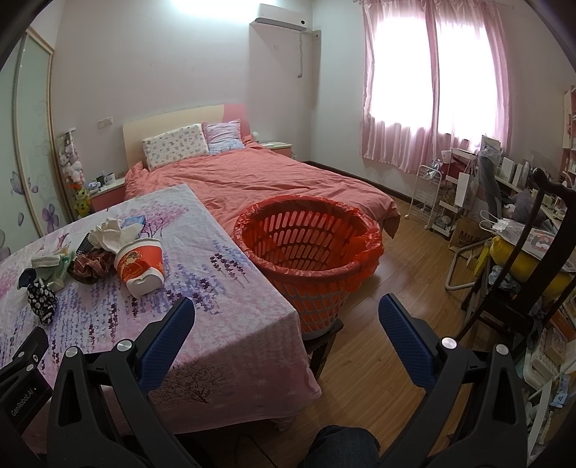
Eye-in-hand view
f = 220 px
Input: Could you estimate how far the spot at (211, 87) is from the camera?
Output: 6.7 ft
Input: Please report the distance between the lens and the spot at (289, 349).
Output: 0.8 ft
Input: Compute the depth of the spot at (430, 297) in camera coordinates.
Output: 3.7 ft
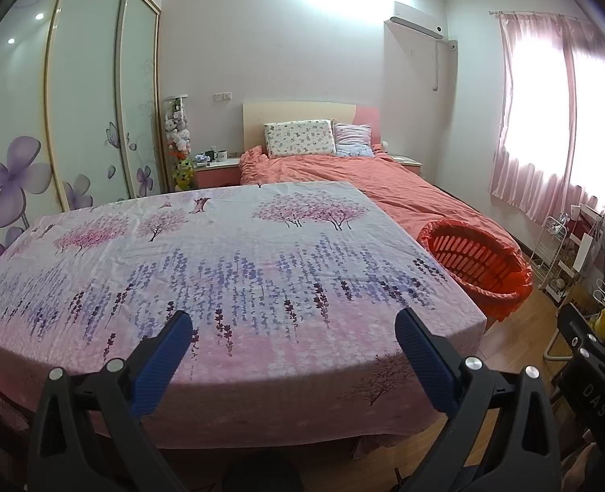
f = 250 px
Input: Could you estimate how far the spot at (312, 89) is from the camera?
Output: 7.1 ft
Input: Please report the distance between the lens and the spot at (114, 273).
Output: 1.0 ft
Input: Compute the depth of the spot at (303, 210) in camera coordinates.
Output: 1.8 ft
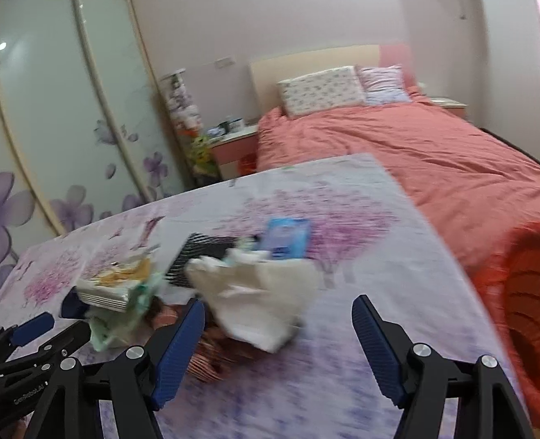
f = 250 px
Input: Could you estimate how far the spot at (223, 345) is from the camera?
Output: 0.5 ft
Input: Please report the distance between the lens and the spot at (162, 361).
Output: 0.2 ft
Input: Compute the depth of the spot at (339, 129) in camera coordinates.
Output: 4.7 ft
